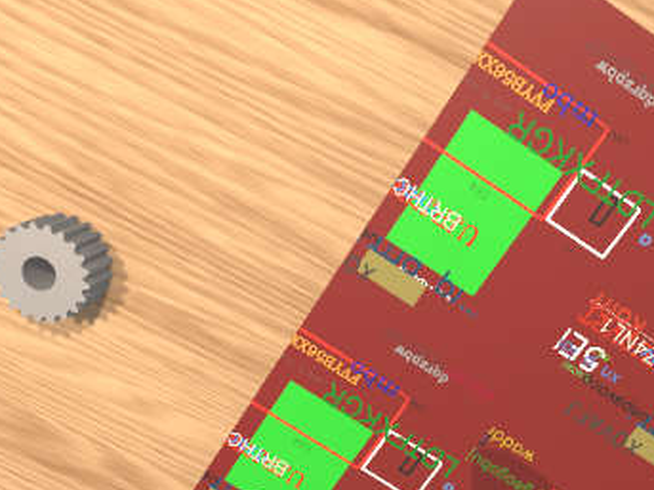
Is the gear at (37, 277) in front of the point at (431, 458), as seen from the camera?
No.

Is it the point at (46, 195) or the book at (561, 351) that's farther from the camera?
The point at (46, 195).

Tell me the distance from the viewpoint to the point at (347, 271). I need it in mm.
182 mm.

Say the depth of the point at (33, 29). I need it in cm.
21.5 cm.

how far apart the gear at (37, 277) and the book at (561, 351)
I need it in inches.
6.0 in.

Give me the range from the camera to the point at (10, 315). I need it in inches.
9.3 in.

